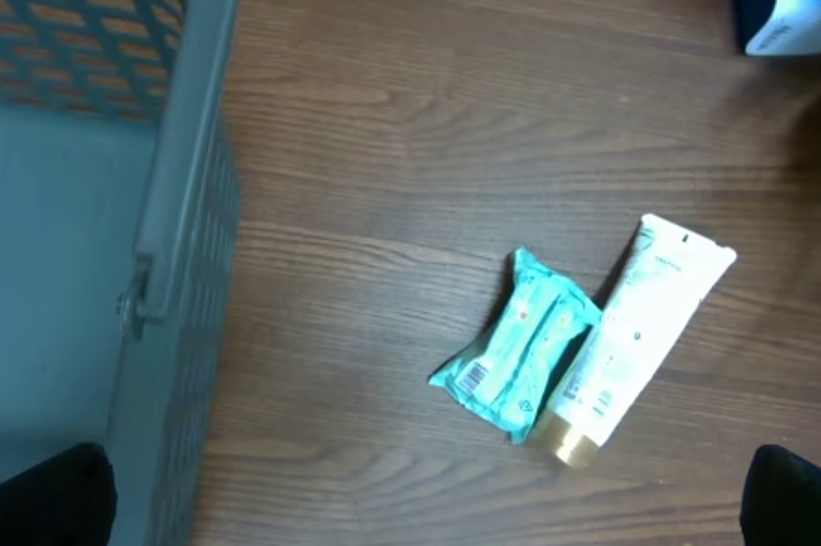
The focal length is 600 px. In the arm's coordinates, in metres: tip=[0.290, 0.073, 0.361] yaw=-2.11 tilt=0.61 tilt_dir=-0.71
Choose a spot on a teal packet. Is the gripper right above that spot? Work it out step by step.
Teal packet: pixel (493, 377)
Spot straight below the gripper: (361, 379)
Gap right in the picture ≈ 0.096 m
Gap up in the picture ≈ 0.004 m
Picture right, in the arm's axes = (cos(yaw), sin(yaw)) = (cos(-2.11), sin(-2.11)) = (-0.513, -0.858)
Picture up, in the arm's axes = (-sin(yaw), cos(yaw)) = (0.858, -0.513)
Move = gap right × picture right + gap up × picture up = 0.096 × (-0.513, -0.858) + 0.004 × (0.858, -0.513) = (-0.046, -0.084) m
New position = tip + move = (0.290, 0.073) + (-0.046, -0.084) = (0.244, -0.011) m
Length of the move = √((-0.046)² + (-0.084)²) = 0.096 m
Lined up (within 0.02 m)? 0.096 ≥ 0.02, so no
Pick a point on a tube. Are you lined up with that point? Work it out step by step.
Tube: pixel (678, 264)
Spot straight below the gripper: (361, 379)
Gap right in the picture ≈ 0.240 m
Gap up in the picture ≈ 0.089 m
Picture right, in the arm's axes = (cos(yaw), sin(yaw)) = (cos(-2.11), sin(-2.11)) = (-0.513, -0.858)
Picture up, in the arm's axes = (-sin(yaw), cos(yaw)) = (0.858, -0.513)
Move = gap right × picture right + gap up × picture up = 0.240 × (-0.513, -0.858) + 0.089 × (0.858, -0.513) = (-0.047, -0.252) m
New position = tip + move = (0.290, 0.073) + (-0.047, -0.252) = (0.243, -0.179) m
Length of the move = √((-0.047)² + (-0.252)²) = 0.256 m
Lined up (within 0.02 m)? 0.256 ≥ 0.02, so no
